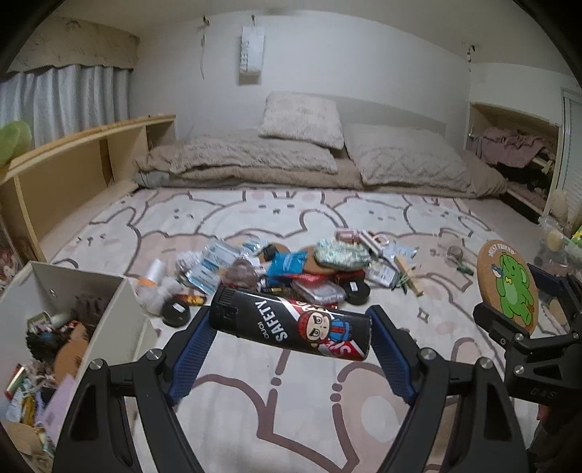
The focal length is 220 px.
Straight-line distance, pixel [443, 190] to pixel [468, 235]?
A. 388 millimeters B. 217 millimeters
Answer: A. 388 millimeters
What is the depth value of pixel [443, 190]?
A. 573 millimeters B. 845 millimeters
Answer: B. 845 millimeters
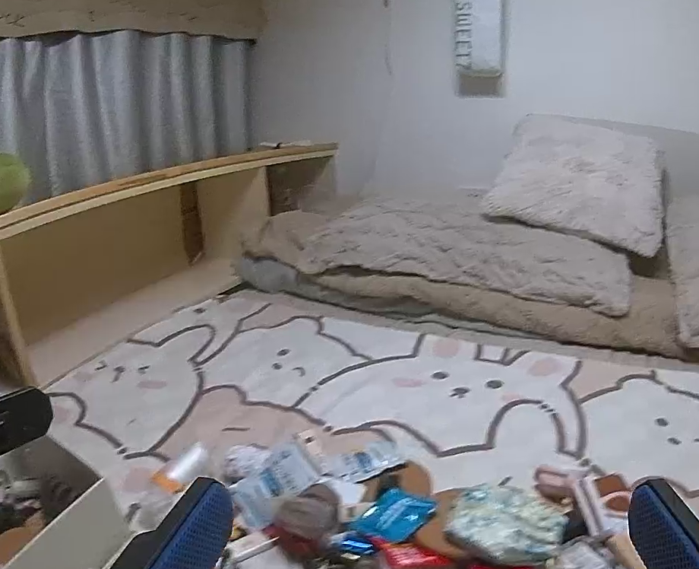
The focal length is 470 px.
Straight-line distance, pixel [577, 183] to pixel [241, 351]?
A. 339 millimeters B. 736 millimeters
Answer: B. 736 millimeters
What is the depth value of pixel [241, 351]?
A. 1365 millimeters B. 807 millimeters C. 477 millimeters
Answer: B. 807 millimeters
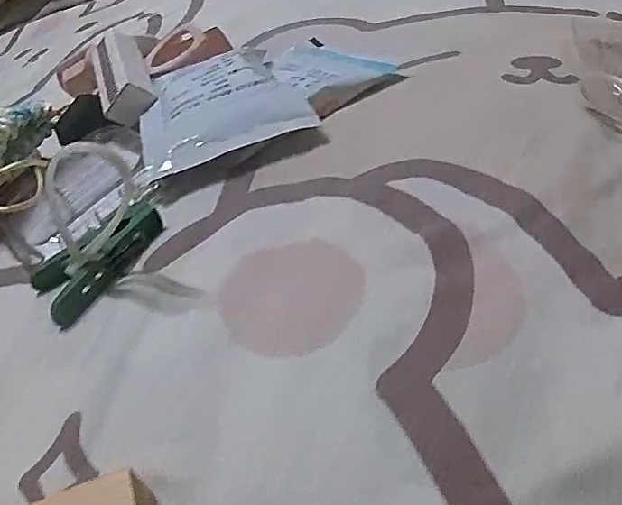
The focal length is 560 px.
Straight-line distance, pixel [25, 491] to pixel [256, 100]?
A. 162 millimeters B. 1074 millimeters C. 304 millimeters D. 572 millimeters
Answer: A. 162 millimeters
What is the depth value of pixel [256, 100]?
A. 524 millimeters B. 221 millimeters C. 340 millimeters
Answer: B. 221 millimeters
